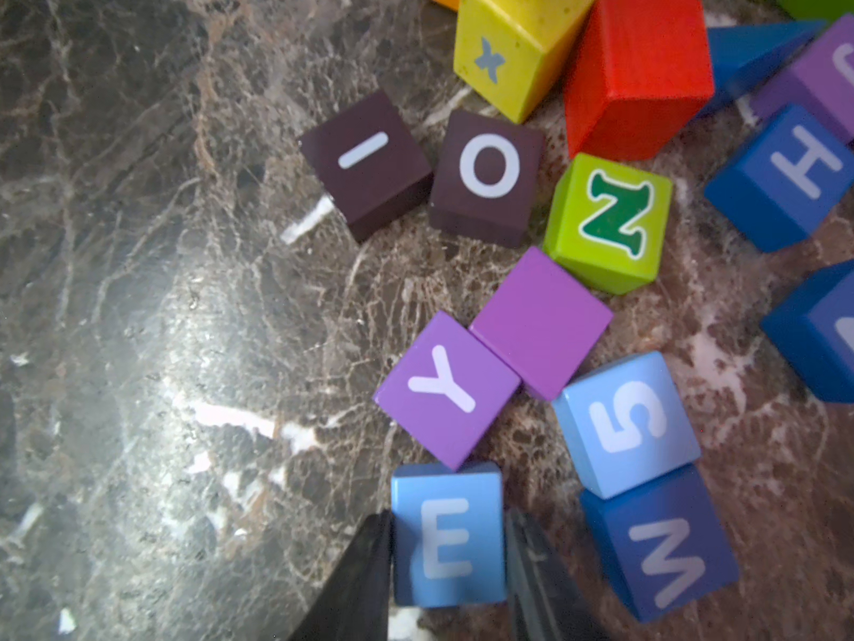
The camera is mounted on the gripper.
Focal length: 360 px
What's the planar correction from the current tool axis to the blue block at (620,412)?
Aligning the claw with the blue block at (620,412) in gripper coordinates takes 4.8 cm to the right and 2.5 cm up.
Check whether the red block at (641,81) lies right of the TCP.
Yes
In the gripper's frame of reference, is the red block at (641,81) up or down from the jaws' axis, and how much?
For the arm to point straight at the red block at (641,81), its up/down shift in the end effector's frame is 10.0 cm up.
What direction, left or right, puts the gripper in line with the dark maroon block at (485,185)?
Right.
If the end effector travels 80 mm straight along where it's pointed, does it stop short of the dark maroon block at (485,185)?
No
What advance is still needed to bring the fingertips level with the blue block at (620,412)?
1.6 cm along the approach axis.
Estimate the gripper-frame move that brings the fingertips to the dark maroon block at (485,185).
The gripper should go 1.1 cm to the right, 7.6 cm up and 4.8 cm forward.
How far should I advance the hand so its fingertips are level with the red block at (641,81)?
Roughly 4.9 cm.
